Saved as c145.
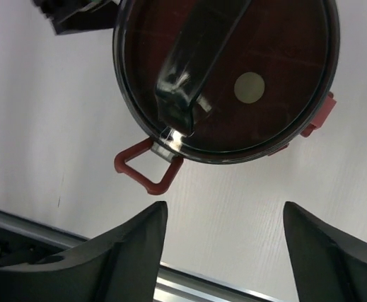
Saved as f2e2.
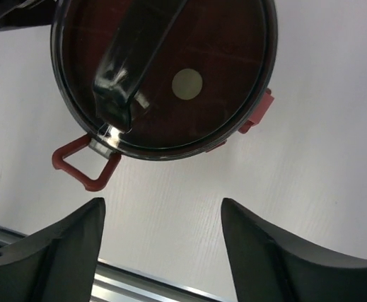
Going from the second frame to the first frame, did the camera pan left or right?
Left
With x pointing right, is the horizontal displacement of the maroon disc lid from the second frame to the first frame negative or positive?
Positive
